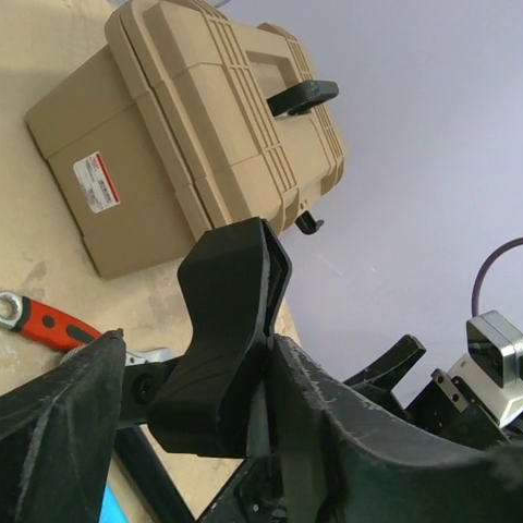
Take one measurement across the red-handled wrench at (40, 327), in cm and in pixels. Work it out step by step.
True span ≈ 3.3 cm
Opposite edges: (35, 340), (50, 307)
Span in pixels = √((50 − 35)² + (340 − 307)²) = 36 px
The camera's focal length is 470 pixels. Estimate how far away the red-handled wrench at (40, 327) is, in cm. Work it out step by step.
Depth = focal length × true span / span in pixels = 470 × 3.3 / 36 = 43.1 cm
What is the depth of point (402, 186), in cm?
83.3
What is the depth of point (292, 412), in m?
0.10
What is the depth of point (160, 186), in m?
0.44
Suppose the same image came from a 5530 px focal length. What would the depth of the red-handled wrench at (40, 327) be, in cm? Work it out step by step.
Depth = focal length × true span / span in pixels = 5530 × 3.3 / 36 = 506.9 cm
